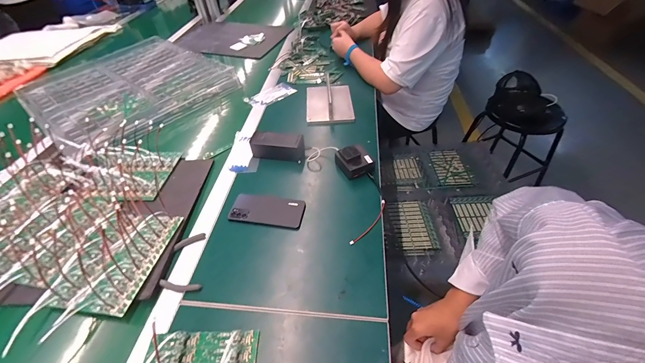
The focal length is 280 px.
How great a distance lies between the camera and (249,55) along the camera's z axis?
3.762ft

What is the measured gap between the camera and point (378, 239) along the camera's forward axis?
1.808 feet

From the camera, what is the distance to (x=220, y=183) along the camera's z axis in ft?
2.16

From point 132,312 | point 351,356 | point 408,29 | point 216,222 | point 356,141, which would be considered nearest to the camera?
point 351,356

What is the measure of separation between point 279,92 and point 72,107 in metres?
0.64

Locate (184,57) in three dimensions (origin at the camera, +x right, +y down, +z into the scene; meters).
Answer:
(-0.524, -0.469, 1.074)

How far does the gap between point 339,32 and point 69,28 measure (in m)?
1.41

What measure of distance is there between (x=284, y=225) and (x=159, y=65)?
0.87 m

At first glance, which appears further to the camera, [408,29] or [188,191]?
[408,29]

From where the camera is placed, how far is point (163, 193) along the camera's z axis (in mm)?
644

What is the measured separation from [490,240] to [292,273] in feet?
1.08

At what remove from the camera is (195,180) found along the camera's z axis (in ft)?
2.20

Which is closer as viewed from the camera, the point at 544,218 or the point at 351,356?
the point at 544,218

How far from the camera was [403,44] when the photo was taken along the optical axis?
33.53 inches

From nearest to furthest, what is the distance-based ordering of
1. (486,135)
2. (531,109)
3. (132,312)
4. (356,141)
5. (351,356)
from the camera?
1. (351,356)
2. (132,312)
3. (356,141)
4. (531,109)
5. (486,135)

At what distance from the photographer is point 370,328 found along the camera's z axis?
0.44m

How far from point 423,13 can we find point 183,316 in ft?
3.10

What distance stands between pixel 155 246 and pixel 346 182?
408 millimetres

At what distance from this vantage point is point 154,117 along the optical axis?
33.57 inches

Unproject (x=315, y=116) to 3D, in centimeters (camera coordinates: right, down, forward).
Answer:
(-2.1, -18.8, 82.1)

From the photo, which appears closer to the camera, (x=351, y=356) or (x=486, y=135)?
(x=351, y=356)

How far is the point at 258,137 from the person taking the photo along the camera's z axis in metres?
0.70

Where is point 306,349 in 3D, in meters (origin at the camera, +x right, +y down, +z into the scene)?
(-0.024, 0.252, 0.426)
